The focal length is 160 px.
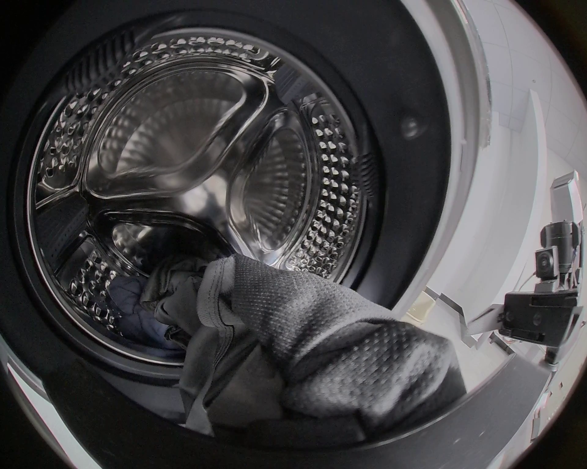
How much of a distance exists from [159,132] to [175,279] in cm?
24.3

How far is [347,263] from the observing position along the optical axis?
0.630 ft

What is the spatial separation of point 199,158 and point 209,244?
15.8 cm

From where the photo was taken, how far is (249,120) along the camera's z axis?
244 mm

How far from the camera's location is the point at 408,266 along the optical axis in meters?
0.115

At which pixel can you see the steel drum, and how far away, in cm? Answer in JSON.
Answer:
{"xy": [182, 133], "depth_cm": 20.4}

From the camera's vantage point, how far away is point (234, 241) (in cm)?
31.5

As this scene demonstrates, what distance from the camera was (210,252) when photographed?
0.281 m

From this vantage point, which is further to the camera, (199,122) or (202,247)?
(202,247)

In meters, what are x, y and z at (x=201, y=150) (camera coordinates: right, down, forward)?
(-0.149, -0.139, 0.221)

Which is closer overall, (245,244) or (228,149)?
(228,149)

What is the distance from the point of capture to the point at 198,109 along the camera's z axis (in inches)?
7.99

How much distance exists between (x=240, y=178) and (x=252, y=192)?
0.141 feet

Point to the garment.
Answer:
(318, 354)

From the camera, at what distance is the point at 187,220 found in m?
0.256

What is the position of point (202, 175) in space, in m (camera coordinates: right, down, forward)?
(-0.147, -0.097, 0.231)

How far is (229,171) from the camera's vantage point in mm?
252

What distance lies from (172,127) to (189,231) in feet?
0.631

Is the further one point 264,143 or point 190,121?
point 264,143
